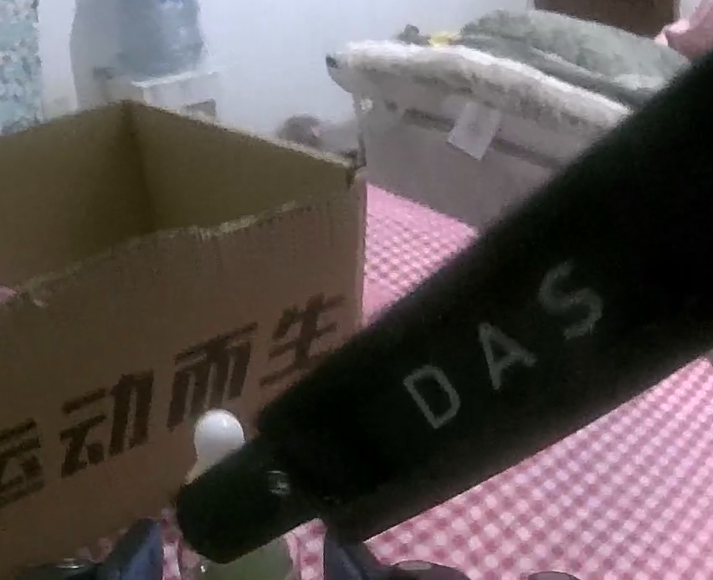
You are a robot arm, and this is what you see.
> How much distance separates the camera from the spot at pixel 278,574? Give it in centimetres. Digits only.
13.2
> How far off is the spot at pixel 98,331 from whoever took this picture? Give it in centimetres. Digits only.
16.7
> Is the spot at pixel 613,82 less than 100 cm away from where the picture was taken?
Yes.
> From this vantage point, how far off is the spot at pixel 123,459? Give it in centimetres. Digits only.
19.4
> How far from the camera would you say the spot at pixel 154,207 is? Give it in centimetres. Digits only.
37.4
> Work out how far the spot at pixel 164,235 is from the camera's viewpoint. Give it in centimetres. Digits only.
16.9
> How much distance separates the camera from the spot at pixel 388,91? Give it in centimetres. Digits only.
76.8
